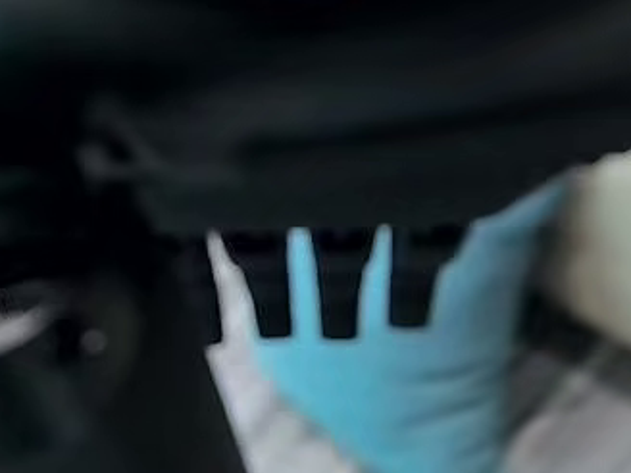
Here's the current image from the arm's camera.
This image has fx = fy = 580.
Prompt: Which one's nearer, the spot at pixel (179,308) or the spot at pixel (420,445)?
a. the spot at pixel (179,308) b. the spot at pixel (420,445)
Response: a. the spot at pixel (179,308)

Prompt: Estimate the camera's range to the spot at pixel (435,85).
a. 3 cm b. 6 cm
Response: b. 6 cm

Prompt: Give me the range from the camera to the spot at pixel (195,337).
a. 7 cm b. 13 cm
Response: a. 7 cm

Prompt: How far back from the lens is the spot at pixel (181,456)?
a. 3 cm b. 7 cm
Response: b. 7 cm

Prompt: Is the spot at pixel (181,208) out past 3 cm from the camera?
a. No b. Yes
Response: b. Yes

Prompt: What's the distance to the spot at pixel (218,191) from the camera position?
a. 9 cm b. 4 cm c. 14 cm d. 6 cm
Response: d. 6 cm

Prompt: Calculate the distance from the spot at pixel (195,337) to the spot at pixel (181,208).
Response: 2 cm

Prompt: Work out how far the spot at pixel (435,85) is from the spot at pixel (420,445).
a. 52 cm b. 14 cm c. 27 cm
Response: a. 52 cm

